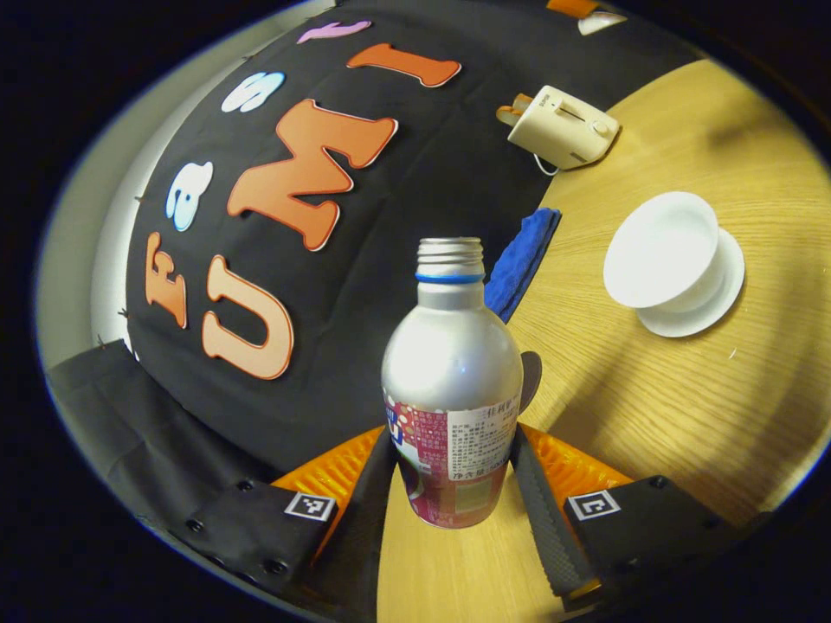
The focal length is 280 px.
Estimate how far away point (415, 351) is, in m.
0.101
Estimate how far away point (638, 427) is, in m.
0.134
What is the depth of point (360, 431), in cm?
64.1
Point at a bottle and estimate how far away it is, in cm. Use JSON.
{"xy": [452, 369], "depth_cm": 9.5}
